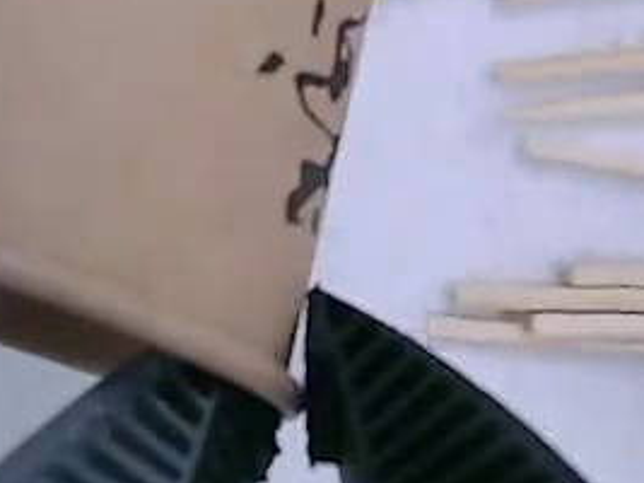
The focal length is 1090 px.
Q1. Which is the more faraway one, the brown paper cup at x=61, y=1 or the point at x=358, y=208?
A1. The point at x=358, y=208

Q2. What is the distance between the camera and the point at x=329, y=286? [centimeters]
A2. 26.0 centimeters

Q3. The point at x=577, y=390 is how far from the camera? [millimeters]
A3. 249 millimeters

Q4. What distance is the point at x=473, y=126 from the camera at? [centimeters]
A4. 24.7 centimeters

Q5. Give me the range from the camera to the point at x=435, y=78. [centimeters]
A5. 24.8 centimeters

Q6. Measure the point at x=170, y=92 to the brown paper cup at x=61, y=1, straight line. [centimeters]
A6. 1.4 centimeters

